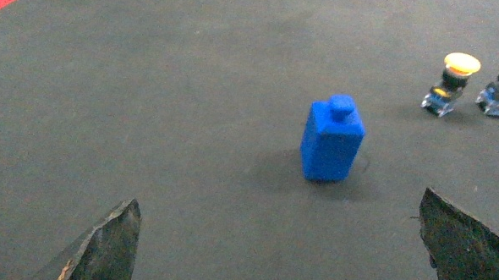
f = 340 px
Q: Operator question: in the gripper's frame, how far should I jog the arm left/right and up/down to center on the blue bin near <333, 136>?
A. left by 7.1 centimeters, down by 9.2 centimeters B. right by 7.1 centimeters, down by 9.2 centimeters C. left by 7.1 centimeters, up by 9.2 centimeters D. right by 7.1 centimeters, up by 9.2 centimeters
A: B.
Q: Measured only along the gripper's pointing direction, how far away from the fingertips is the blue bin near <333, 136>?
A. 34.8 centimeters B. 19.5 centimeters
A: B.
